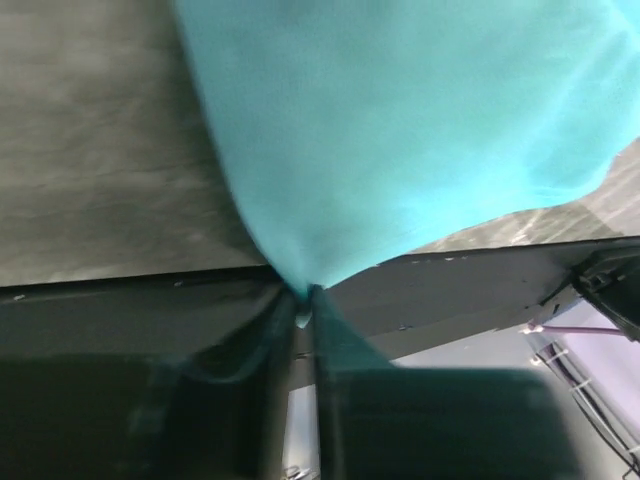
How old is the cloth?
The photo can't show how old the cloth is.
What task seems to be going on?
Gripping or handling a cloth by its corner, perhaps to fold or move it
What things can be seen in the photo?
Turquoise cloth, dark gripper fingers, grey surface with a black edge, thin metal bars or wires
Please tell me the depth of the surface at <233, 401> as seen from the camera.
6.5 centimeters
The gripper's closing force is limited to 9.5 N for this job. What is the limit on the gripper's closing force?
9.5 N
